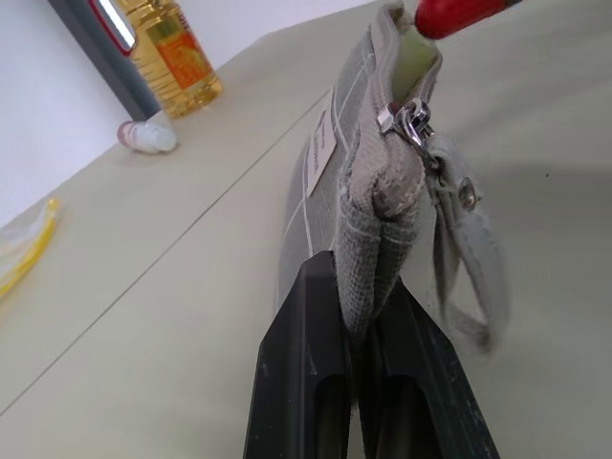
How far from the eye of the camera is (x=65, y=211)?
450 millimetres

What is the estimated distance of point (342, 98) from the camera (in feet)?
0.455

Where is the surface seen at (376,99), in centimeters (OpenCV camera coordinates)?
(1.5, -2.9, 8.2)

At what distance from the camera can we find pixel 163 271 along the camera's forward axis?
0.853ft

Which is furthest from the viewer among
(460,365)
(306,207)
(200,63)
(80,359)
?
(200,63)

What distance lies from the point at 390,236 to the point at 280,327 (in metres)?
0.024

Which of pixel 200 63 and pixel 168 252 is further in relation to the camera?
pixel 200 63

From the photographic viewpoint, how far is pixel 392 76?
0.096 meters

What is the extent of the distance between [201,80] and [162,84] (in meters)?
0.054

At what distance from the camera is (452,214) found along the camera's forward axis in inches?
3.17

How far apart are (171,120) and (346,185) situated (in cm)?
57.5

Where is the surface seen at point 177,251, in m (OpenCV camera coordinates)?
(-0.092, 0.014, 0.272)

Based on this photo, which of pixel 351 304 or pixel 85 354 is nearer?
pixel 351 304

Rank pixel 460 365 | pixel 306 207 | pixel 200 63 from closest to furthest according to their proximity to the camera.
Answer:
pixel 460 365 → pixel 306 207 → pixel 200 63

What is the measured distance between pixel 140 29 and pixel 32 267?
324mm

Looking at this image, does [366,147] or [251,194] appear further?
[251,194]

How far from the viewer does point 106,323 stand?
24.1cm

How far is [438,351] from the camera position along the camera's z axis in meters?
0.062

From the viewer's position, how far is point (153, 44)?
0.494 meters

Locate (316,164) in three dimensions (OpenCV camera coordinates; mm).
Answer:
(4, -27, 153)

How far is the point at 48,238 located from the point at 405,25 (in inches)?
16.57

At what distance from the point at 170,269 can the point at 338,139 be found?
16.8cm

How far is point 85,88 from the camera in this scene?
0.788 meters
